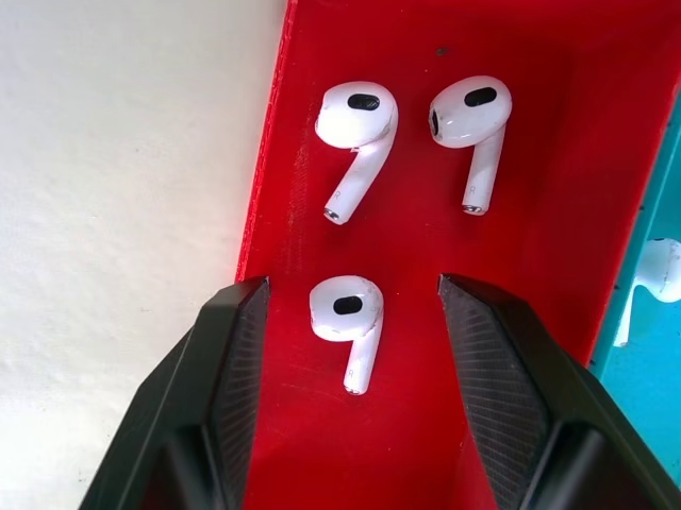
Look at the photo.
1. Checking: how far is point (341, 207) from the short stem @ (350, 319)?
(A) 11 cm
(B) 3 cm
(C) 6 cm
B
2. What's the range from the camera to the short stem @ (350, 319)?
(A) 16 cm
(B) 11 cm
B
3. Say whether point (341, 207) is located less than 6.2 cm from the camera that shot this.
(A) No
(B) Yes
A
